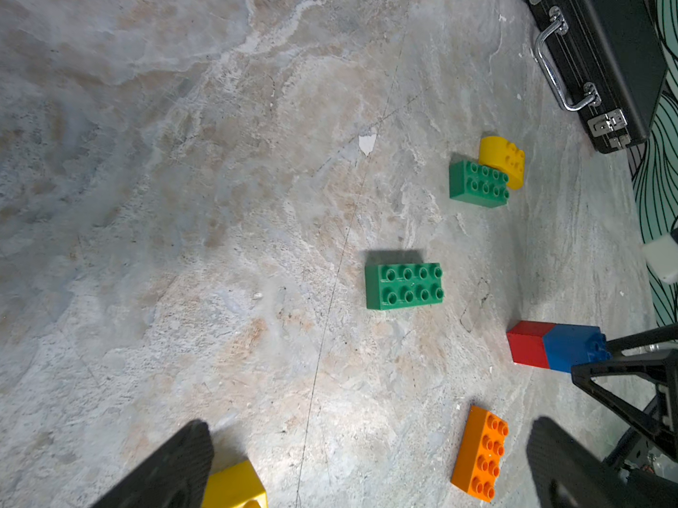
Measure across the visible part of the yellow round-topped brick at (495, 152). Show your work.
Real span ≈ 5.9 cm
Opposite edges: (481, 140), (523, 175)
Span in the image = √((523 - 481)² + (175 - 140)²) = 55 px
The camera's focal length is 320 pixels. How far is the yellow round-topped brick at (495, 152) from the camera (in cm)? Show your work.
Distance from the camera = focal length × real span / span in the image = 320 × 5.9 / 55 = 34.3 cm
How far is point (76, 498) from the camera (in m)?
0.15
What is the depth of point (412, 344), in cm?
27.5
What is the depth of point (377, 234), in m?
0.27
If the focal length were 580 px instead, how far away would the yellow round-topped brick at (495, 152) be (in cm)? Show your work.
Distance from the camera = focal length × real span / span in the image = 580 × 5.9 / 55 = 62.2 cm
